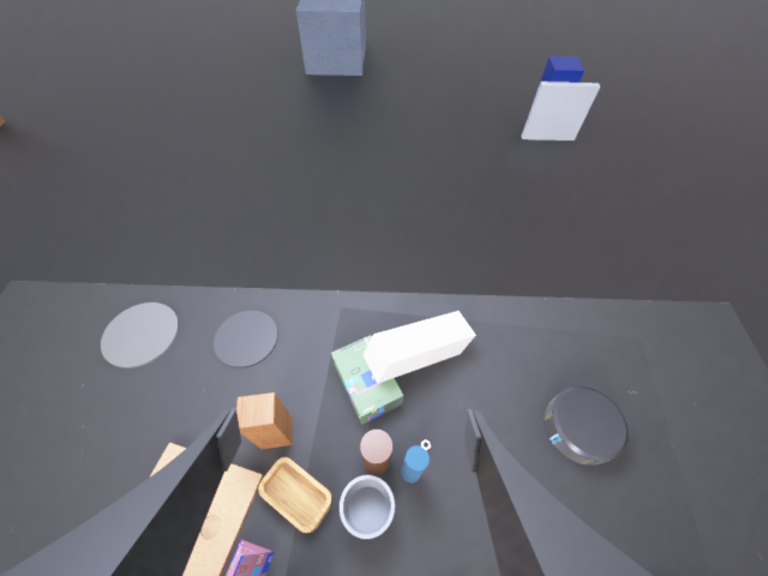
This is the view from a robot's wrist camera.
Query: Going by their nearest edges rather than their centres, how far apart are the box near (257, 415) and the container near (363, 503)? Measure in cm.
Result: 8.6
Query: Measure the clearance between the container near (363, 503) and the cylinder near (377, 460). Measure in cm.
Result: 0.8
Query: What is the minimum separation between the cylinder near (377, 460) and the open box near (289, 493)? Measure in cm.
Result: 4.6
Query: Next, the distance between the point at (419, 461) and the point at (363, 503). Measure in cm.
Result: 10.2
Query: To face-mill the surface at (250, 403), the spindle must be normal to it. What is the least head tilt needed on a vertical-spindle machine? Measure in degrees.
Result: 0
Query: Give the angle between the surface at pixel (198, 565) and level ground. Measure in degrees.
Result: 0
